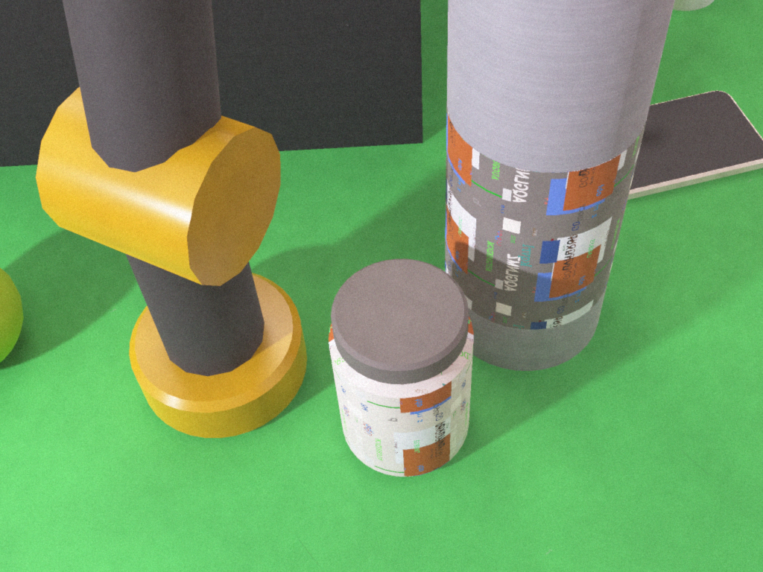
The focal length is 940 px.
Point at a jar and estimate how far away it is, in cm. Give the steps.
Location: (402, 366)
Opposite edges: (332, 367), (471, 367)
Size in the image = 471 - 332 = 139 px
True size ~ 6.2 cm
Depth = focal length * true size / size in the image = 940 * 6.2 / 139 = 41.9 cm
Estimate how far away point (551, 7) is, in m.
0.329
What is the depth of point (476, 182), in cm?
41.6
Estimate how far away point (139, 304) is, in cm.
55.4
